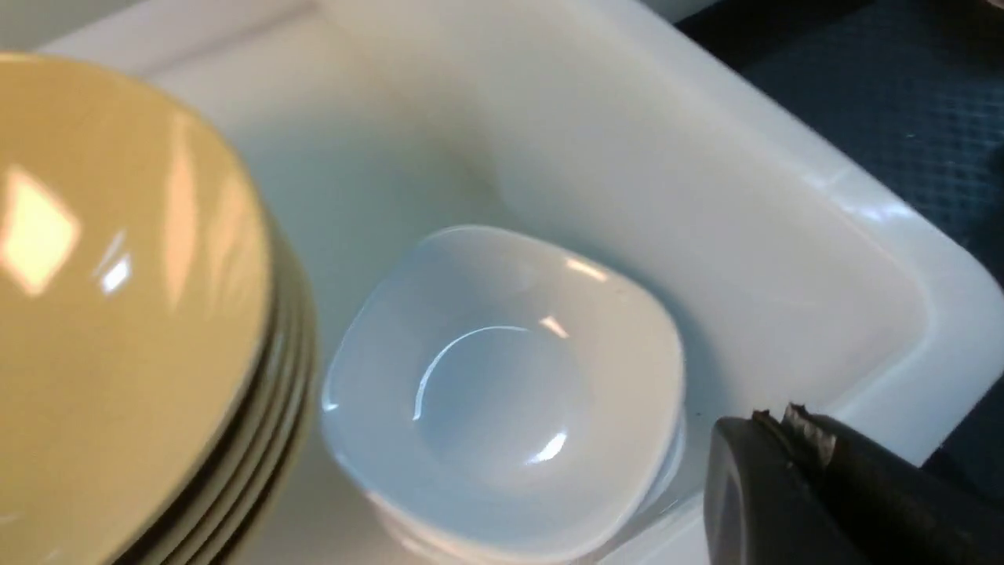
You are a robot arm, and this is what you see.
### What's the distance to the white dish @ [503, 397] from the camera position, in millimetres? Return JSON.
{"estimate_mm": 296}

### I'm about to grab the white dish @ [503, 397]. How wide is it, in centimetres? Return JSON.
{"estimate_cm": 13.4}

